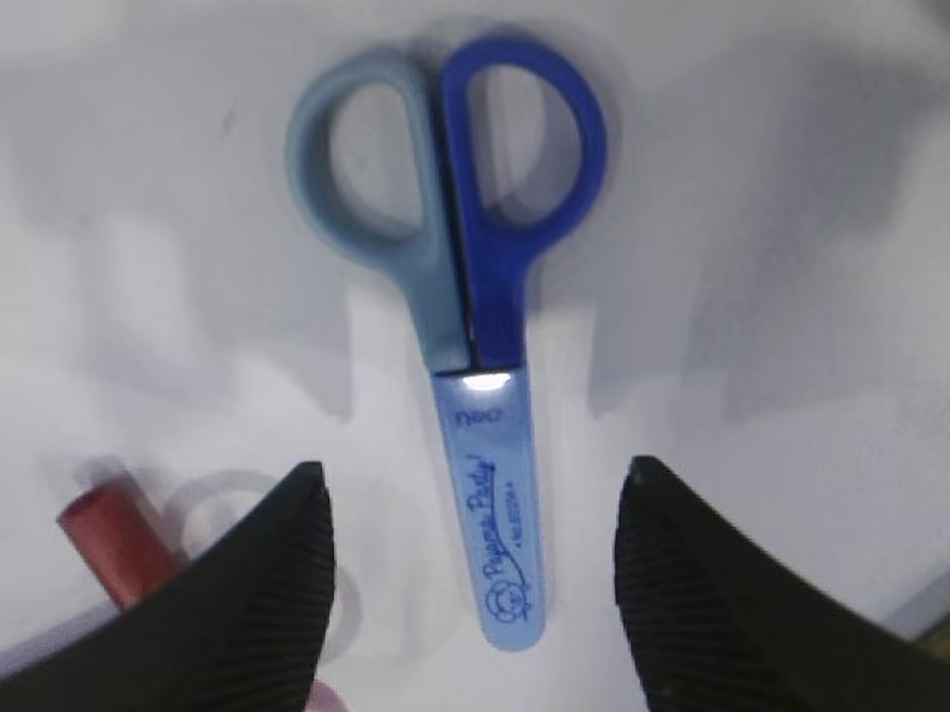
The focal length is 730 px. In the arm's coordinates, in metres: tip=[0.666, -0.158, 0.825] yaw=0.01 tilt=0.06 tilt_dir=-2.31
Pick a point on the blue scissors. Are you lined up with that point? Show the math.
Blue scissors: pixel (468, 312)
Spot straight below the gripper: (473, 421)
Offset right in the image ~ -0.001 m
Offset up in the image ~ 0.020 m
Image right, in the arm's axes = (cos(yaw), sin(yaw)) = (cos(0.01), sin(0.01)) = (1.000, 0.010)
Image up, in the arm's axes = (-sin(yaw), cos(yaw)) = (-0.010, 1.000)
Move = offset right * image right + offset up * image up = -0.001 * (1.000, 0.010) + 0.020 * (-0.010, 1.000) = (-0.001, 0.020) m
Goal = tip + move = (0.666, -0.158) + (-0.001, 0.020) = (0.665, -0.138) m
Length of the move = sqrt((-0.001)**2 + 0.020**2) = 0.02002 m
Lined up (within 0.02 m)? 0.02002 >= 0.02, so no
